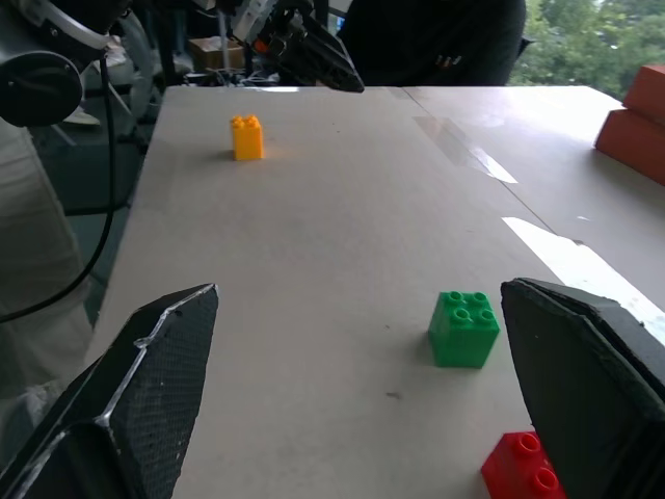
Where in the image do you see a red cube, and how far from the camera (in meters)?
(524,468), 0.172 m
Less than 0.2 m between the lens and pixel (408,153)? True or false?
False.
